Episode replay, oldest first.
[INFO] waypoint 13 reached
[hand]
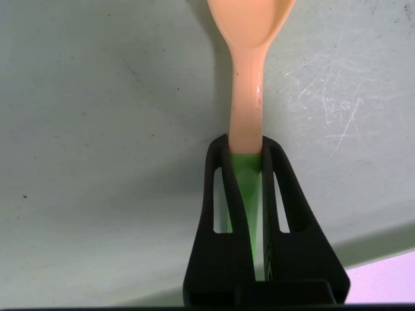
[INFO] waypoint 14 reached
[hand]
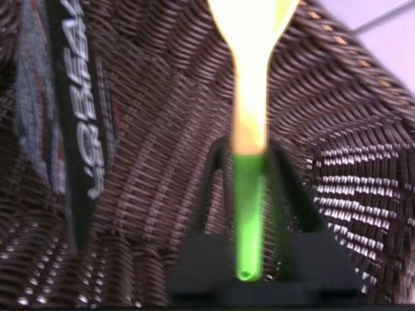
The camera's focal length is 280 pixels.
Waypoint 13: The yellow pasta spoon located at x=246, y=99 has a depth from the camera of 10 centimeters.
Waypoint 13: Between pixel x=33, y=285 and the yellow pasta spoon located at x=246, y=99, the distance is 15 centimeters.
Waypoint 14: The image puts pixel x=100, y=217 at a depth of 19 centimeters.
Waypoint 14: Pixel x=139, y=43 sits 20 centimeters from the camera.
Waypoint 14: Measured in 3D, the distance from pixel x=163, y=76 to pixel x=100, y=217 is 11 centimeters.
